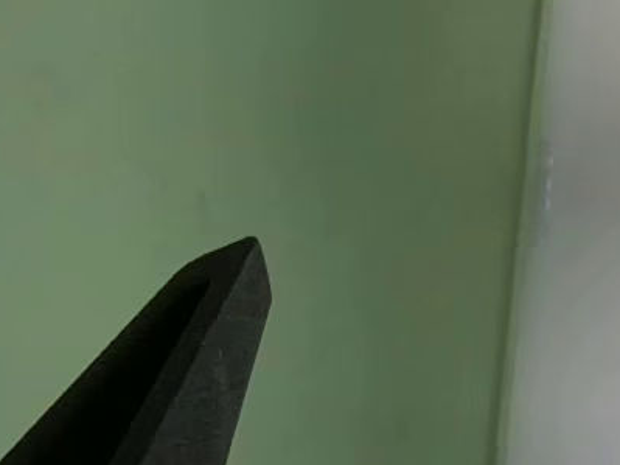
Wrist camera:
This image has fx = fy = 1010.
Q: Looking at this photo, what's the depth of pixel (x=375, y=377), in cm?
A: around 31.8 cm
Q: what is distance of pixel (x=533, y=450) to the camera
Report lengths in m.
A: around 0.300 m
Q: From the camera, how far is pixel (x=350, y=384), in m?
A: around 0.320 m
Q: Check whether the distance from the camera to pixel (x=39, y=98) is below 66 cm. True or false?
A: true
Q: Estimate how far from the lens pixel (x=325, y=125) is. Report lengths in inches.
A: around 13.1 in
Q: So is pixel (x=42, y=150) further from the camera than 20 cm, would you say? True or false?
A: true
